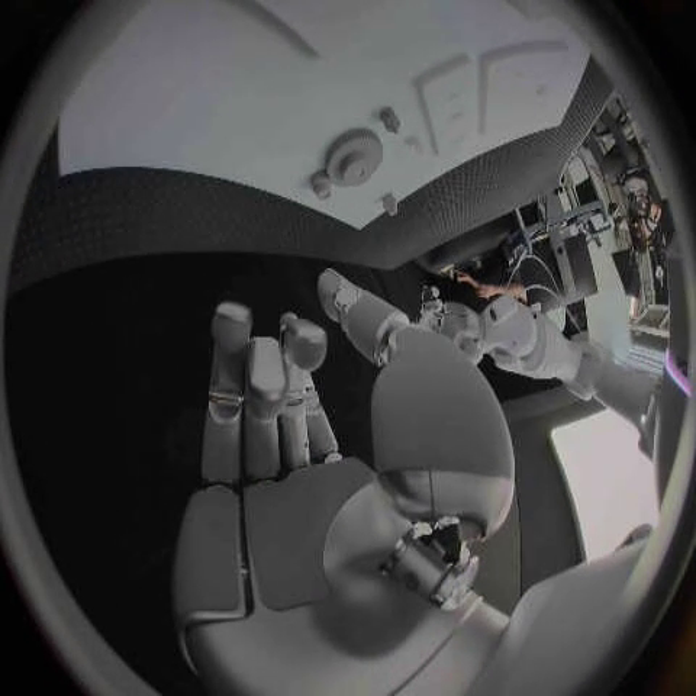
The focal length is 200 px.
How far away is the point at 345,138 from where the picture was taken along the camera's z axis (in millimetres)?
141

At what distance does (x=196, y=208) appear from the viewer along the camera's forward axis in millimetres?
143

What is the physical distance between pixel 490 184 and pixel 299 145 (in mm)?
401

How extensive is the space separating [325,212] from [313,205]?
1.13 inches

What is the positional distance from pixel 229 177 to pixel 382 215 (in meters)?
0.265

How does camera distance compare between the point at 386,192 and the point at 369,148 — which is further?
the point at 386,192

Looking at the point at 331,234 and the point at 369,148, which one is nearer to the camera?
the point at 369,148

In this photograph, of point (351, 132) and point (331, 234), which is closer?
point (351, 132)

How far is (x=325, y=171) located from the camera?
0.578 feet

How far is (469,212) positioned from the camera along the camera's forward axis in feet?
1.344

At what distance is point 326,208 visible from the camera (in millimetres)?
245

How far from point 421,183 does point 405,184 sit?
0.105 ft

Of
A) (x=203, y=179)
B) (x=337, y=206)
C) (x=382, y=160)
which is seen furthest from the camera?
(x=337, y=206)

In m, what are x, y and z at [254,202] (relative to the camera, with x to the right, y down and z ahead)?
(-0.097, -0.128, 0.180)

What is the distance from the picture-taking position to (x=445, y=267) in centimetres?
136.8

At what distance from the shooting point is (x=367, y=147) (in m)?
0.150

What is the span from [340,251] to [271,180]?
26.8 cm

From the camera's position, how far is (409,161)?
0.644 ft

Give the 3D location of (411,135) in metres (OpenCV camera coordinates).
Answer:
(0.073, -0.182, 0.155)

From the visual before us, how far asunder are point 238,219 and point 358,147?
0.148 meters

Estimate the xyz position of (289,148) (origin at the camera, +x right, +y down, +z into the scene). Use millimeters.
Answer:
(-47, -141, 136)

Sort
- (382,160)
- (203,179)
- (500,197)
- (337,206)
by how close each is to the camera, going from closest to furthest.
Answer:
(203,179) → (382,160) → (337,206) → (500,197)

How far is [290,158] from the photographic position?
0.480ft
